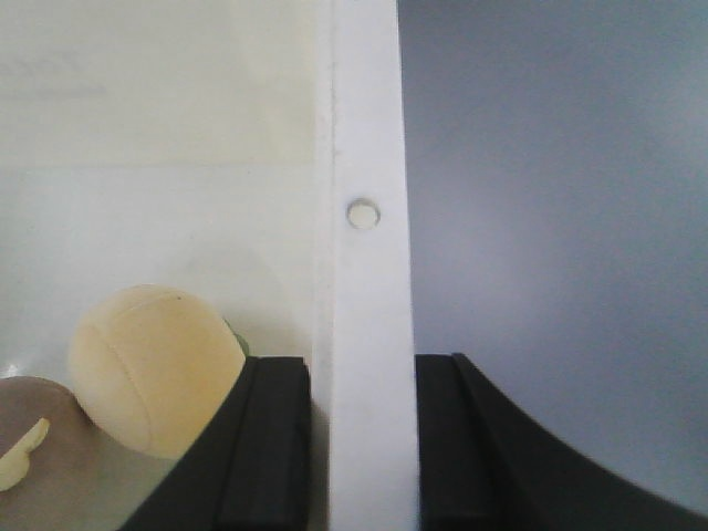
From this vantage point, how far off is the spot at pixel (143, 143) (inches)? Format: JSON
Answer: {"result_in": 13.2}
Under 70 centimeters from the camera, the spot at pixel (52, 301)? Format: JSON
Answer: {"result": true}
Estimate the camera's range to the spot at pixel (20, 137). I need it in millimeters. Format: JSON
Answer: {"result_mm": 329}
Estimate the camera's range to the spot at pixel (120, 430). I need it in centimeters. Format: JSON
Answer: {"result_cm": 24.5}
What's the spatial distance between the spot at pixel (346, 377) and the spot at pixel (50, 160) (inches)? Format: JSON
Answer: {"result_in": 13.5}
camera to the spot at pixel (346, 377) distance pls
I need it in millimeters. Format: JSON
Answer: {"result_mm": 92}
